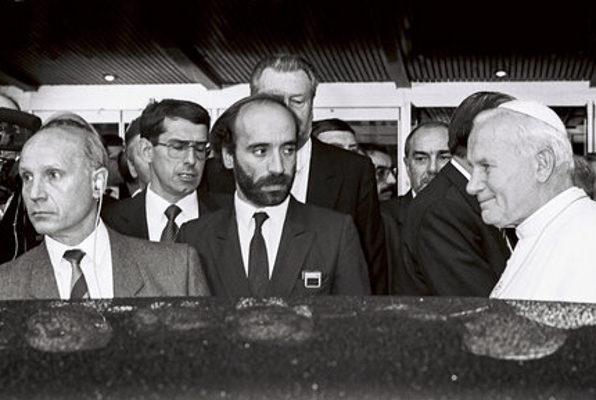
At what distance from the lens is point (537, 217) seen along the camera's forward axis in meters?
2.98

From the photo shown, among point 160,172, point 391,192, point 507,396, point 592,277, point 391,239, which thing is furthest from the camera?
point 391,192

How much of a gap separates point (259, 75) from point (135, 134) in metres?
0.72

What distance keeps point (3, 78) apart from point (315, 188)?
13493 millimetres

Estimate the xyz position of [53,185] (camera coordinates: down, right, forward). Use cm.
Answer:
(-4, -71, 332)

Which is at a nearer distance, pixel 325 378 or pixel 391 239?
pixel 325 378

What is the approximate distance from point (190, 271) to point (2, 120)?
1.47 m

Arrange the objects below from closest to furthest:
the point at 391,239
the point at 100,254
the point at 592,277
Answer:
the point at 592,277 < the point at 100,254 < the point at 391,239

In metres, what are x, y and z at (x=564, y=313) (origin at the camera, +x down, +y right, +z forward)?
(0.15, 0.36, 1.50)

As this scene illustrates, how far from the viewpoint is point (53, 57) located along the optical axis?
15.8m

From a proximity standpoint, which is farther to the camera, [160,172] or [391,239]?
[391,239]

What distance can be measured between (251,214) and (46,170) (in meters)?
0.69

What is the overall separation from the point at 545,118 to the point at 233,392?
2156 millimetres

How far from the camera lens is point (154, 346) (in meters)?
1.32

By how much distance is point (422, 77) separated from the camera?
54.6 feet

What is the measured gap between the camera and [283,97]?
4336 millimetres

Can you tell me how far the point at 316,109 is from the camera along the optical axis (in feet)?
56.0

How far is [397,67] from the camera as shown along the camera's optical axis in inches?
609

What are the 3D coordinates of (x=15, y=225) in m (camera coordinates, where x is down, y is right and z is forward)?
(0.10, -1.06, 4.32)

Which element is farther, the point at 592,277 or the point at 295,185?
the point at 295,185

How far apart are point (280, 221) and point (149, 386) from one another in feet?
8.14

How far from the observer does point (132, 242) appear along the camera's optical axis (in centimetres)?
329

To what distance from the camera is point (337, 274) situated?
142 inches
